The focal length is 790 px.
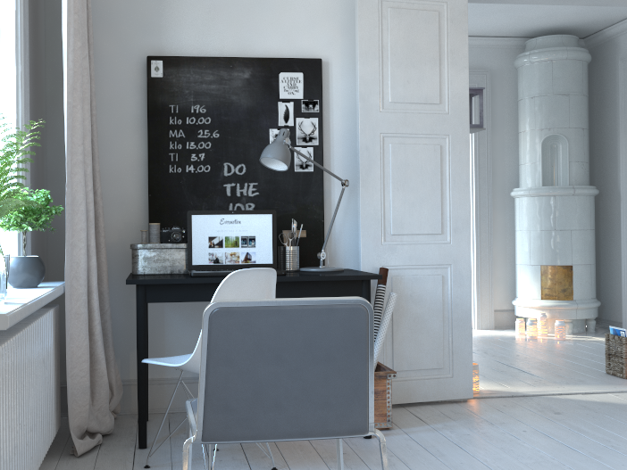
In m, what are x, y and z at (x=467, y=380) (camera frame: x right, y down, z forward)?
(0.85, 0.81, 4.48)

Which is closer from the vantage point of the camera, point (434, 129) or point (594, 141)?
point (434, 129)

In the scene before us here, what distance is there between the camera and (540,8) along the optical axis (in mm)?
6779

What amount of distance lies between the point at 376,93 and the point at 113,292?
177 cm

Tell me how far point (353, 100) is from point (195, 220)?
119cm

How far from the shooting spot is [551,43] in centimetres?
741

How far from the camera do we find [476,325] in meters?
7.74

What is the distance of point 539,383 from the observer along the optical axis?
502cm

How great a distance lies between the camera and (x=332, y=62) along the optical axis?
441cm

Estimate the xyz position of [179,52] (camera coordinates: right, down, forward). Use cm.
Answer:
(-72, -99, 424)

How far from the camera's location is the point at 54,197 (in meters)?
4.11

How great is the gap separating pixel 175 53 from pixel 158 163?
2.00ft

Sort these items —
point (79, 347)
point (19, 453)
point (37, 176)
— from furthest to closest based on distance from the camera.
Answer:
1. point (37, 176)
2. point (79, 347)
3. point (19, 453)

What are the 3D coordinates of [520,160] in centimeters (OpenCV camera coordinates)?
(195, -71, 763)

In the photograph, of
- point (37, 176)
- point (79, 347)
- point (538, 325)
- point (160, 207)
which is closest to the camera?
point (79, 347)

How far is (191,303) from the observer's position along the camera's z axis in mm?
4257

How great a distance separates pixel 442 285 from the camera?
4431 millimetres

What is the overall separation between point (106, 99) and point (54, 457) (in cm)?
187

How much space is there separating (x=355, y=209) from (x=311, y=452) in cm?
149

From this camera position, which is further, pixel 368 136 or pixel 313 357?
pixel 368 136

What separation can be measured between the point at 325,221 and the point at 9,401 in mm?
2395

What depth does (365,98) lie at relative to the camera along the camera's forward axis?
14.0 feet

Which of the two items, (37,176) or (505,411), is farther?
(505,411)
